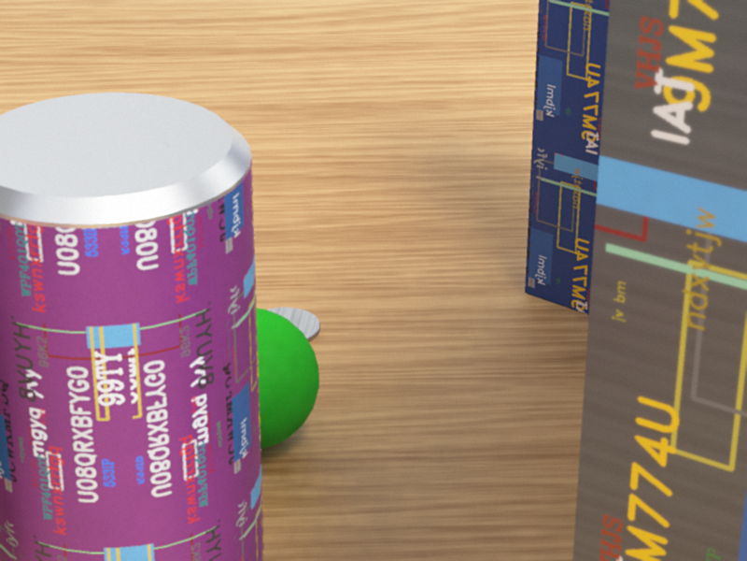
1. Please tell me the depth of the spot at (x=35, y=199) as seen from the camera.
Its depth is about 37.4 cm.
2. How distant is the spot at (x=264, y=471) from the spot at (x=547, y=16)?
roughly 16.3 cm
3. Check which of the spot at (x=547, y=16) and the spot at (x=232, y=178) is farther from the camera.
The spot at (x=547, y=16) is further away.
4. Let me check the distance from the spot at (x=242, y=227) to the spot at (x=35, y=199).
Somewhere around 4.7 cm.
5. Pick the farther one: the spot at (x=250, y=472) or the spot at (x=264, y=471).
It would be the spot at (x=264, y=471).
